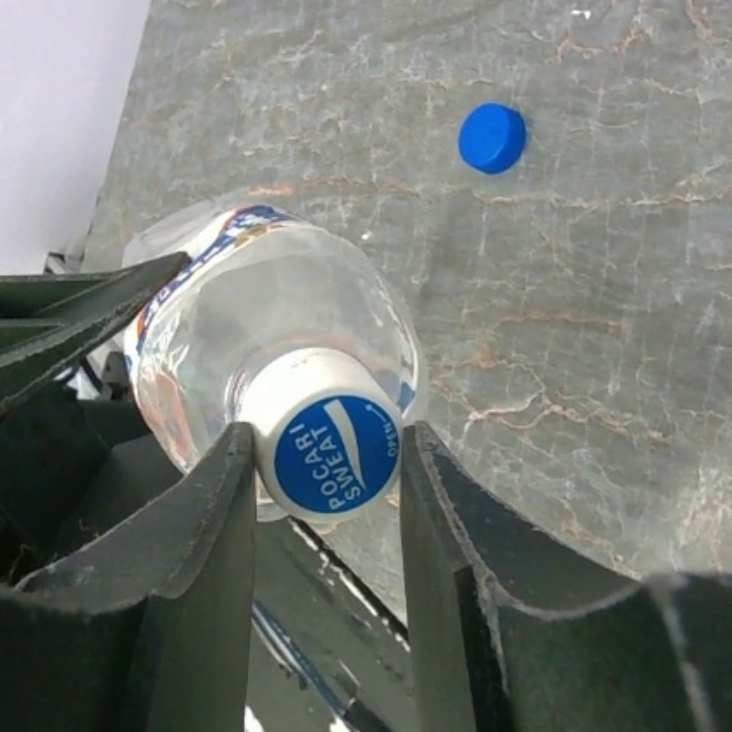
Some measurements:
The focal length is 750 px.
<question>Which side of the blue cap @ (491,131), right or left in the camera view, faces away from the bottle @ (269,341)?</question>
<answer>Right</answer>
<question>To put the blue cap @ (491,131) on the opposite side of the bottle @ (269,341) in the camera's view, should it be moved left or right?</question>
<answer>Left</answer>
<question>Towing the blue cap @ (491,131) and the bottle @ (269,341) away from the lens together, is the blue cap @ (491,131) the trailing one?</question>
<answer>No</answer>
